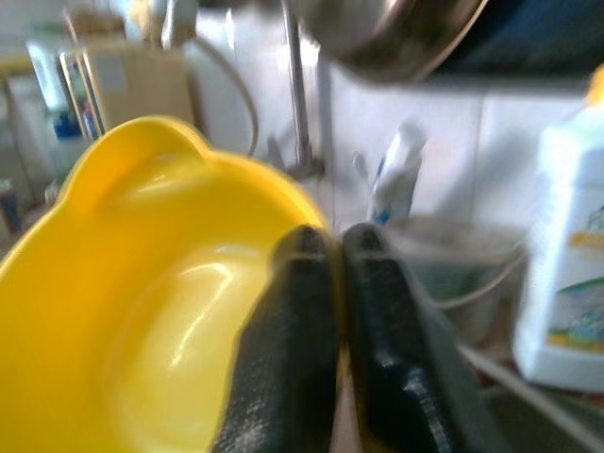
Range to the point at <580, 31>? 0.246 m
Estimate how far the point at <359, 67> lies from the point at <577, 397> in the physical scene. 0.324 m
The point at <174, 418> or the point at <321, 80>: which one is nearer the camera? the point at <174, 418>
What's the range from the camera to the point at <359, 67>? 0.363 m
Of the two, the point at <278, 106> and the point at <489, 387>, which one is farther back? the point at <278, 106>
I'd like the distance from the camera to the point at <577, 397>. 0.274 m
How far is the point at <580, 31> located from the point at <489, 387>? 0.267 m
